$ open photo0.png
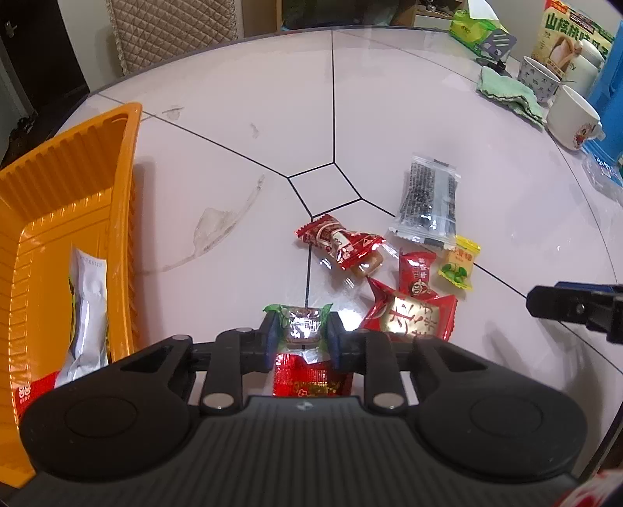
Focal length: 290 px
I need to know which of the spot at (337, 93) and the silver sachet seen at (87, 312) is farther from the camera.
The spot at (337, 93), by depth.
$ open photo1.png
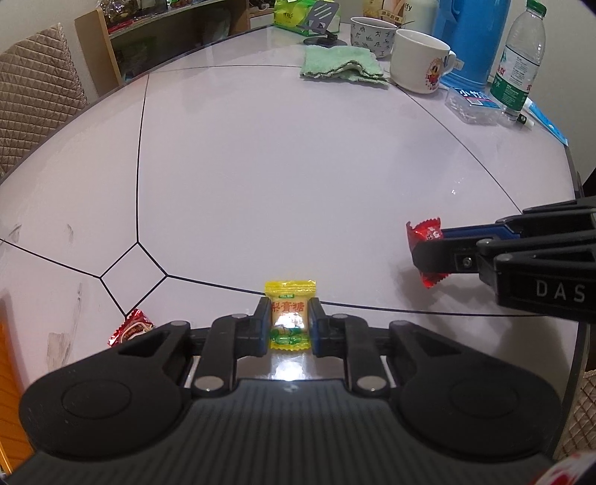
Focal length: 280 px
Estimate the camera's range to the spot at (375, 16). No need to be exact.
448 millimetres, roughly.
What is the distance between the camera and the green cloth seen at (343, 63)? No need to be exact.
Somewhere near 330 millimetres.
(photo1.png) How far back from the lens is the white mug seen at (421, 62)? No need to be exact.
That's 293 millimetres.
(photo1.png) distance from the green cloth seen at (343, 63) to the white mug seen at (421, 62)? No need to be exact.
Somewhere around 110 millimetres.
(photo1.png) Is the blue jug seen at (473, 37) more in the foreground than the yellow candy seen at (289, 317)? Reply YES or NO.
NO
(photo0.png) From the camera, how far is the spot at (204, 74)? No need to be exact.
About 335 millimetres.
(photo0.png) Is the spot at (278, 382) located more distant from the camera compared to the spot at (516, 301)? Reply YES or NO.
NO
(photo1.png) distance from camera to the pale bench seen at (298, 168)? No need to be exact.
Roughly 246 millimetres from the viewpoint.
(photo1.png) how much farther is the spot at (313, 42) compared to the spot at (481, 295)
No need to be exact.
Depth difference is 281 millimetres.
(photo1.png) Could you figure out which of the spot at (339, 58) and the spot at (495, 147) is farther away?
The more distant is the spot at (339, 58).
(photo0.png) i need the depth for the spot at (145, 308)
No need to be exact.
Depth: 177 millimetres.
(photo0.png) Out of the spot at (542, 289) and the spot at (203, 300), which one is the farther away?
the spot at (203, 300)
